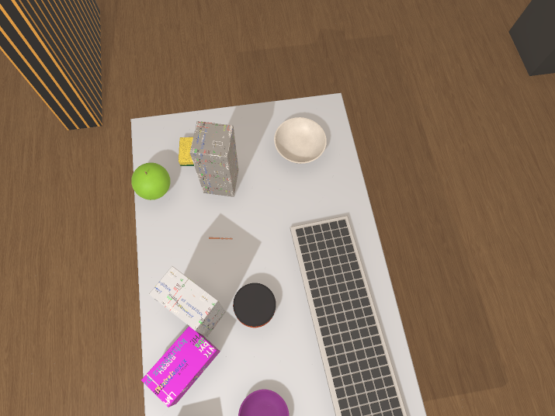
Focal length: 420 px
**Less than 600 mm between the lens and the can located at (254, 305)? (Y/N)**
N.

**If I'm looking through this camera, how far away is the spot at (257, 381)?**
807 mm.

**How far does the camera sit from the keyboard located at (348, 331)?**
832 mm.

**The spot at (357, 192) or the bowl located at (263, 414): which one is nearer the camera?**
The bowl located at (263, 414).

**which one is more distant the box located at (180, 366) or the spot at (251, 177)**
The spot at (251, 177).

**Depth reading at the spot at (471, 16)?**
2229 mm.

